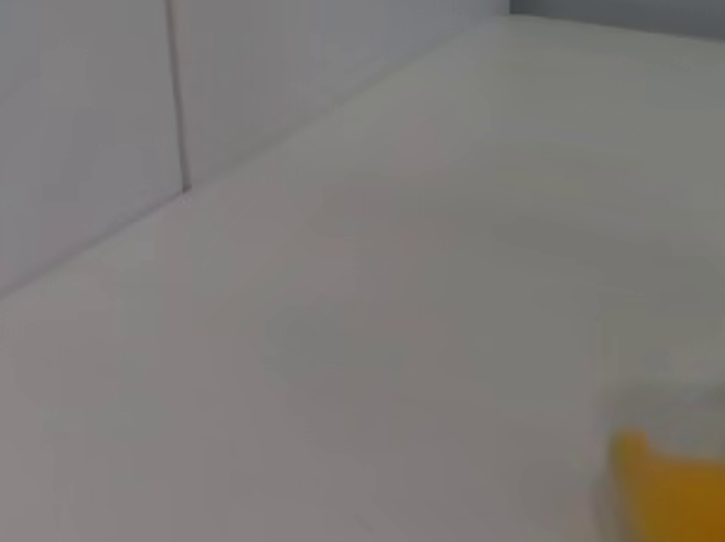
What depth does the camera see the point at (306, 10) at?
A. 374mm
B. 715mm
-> B. 715mm
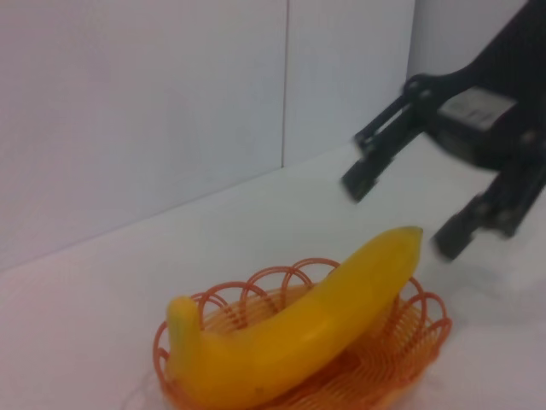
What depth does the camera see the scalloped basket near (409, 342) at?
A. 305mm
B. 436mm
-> A. 305mm
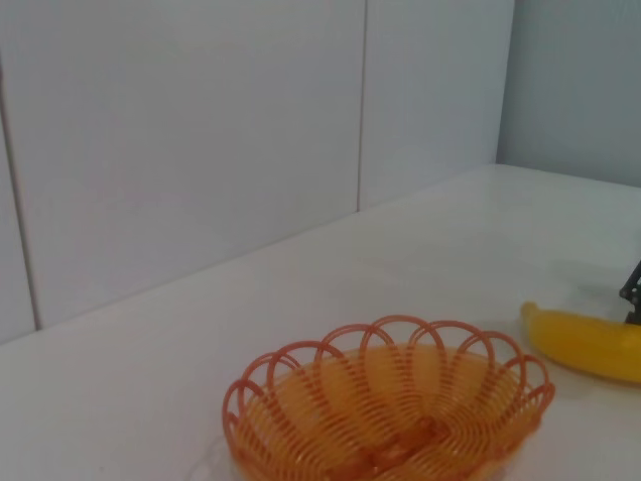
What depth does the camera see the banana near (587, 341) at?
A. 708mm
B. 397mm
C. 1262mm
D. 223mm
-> B. 397mm
